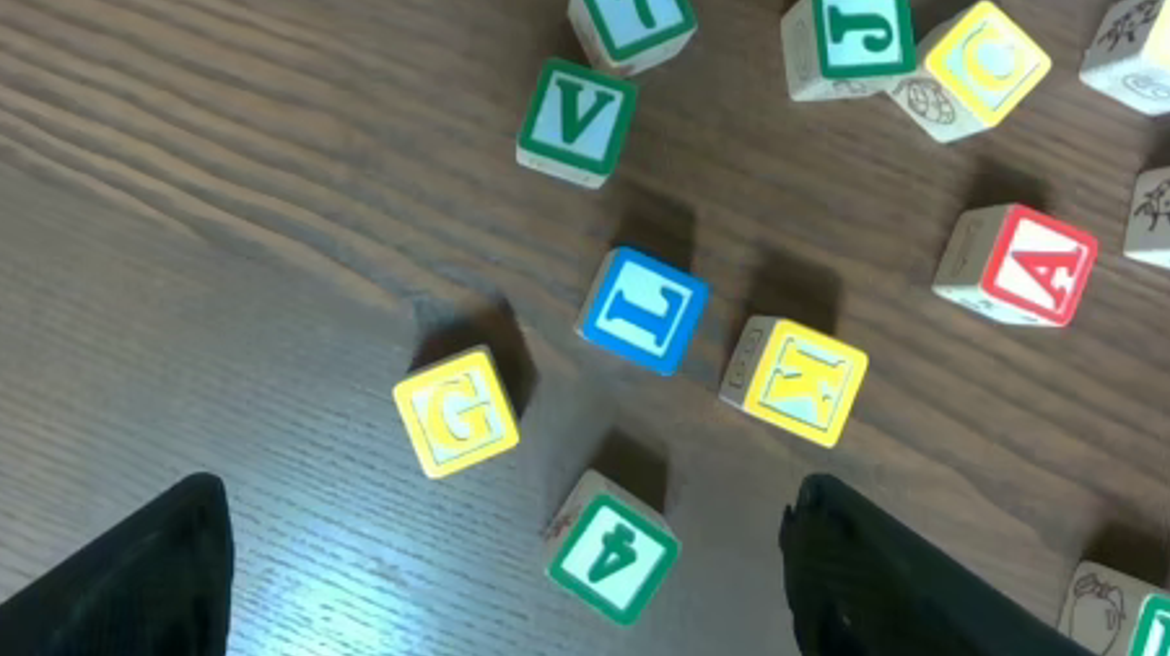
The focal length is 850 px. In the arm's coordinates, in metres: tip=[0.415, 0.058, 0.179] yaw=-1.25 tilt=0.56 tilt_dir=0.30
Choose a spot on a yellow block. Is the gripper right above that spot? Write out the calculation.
Yellow block: at (452, 395)
Where the gripper would land: (489, 396)
Offset right in the picture ≈ -0.010 m
Offset up in the picture ≈ 0.000 m
Picture right, in the arm's axes = (cos(yaw), sin(yaw)) = (cos(-1.25), sin(-1.25)) = (0.315, -0.949)
Picture up, in the arm's axes = (-sin(yaw), cos(yaw)) = (0.949, 0.315)
Move = offset right · picture right + offset up · picture up = -0.010 · (0.315, -0.949) + 0.000 · (0.949, 0.315) = (-0.003, 0.009) m
New position = tip + move = (0.415, 0.058) + (-0.003, 0.009) = (0.412, 0.067) m
Length of the move = √((-0.003)² + 0.009²) = 0.009 m
Lined up (within 0.02 m)? 0.009 < 0.02, so yes
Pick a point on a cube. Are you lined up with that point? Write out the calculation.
Cube: at (1166, 58)
Where the gripper would land: (489, 396)
Offset right in the picture ≈ 0.207 m
Offset up in the picture ≈ 0.105 m
Picture right, in the arm's axes = (cos(yaw), sin(yaw)) = (cos(-1.25), sin(-1.25)) = (0.315, -0.949)
Picture up, in the arm's axes = (-sin(yaw), cos(yaw)) = (0.949, 0.315)
Move = offset right · picture right + offset up · picture up = 0.207 · (0.315, -0.949) + 0.105 · (0.949, 0.315) = (0.165, -0.163) m
New position = tip + move = (0.415, 0.058) + (0.165, -0.163) = (0.580, -0.105) m
Length of the move = √(0.165² + (-0.163)²) = 0.232 m
Lined up (within 0.02 m)? 0.232 ≥ 0.02, so no
